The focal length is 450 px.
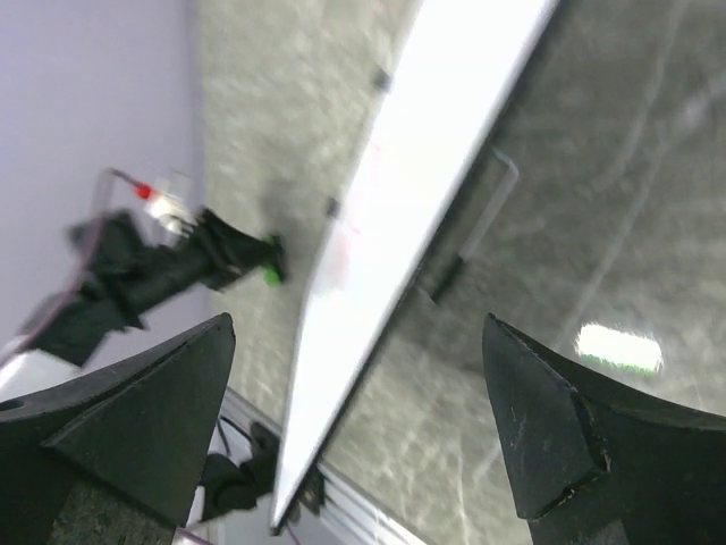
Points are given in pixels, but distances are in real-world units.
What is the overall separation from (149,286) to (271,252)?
0.547ft

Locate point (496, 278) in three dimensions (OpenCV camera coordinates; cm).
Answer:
(10.8, 0.7, 38.7)

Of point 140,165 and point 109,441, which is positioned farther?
point 140,165

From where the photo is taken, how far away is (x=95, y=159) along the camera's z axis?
2.357 feet

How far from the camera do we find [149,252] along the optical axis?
498 mm

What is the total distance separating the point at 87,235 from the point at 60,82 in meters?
0.379

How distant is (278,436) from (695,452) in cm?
73.7

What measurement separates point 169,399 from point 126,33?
0.821 metres

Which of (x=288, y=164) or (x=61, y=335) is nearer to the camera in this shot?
(x=61, y=335)

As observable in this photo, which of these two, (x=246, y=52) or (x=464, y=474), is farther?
(x=246, y=52)

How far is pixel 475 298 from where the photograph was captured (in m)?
0.405

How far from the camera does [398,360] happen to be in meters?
0.490

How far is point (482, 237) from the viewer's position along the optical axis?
15.42 inches

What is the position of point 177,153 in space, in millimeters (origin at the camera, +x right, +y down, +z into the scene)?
(-350, -210, 798)

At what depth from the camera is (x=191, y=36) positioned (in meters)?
0.782

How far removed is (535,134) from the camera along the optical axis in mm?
345

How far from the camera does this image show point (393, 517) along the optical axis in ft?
1.737
